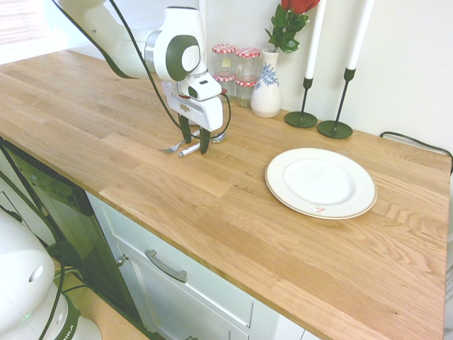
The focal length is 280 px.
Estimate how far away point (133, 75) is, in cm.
56.5
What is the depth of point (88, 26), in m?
0.46
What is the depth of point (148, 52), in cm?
51.5
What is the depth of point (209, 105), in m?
0.62
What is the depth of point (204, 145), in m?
0.73
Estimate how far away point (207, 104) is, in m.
0.62
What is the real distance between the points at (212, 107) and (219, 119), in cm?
3.5
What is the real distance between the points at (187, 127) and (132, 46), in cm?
29.0
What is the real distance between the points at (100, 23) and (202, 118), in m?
0.28
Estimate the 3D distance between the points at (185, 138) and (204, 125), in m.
0.14
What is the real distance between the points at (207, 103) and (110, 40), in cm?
22.4
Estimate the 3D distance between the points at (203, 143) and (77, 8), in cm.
40.2
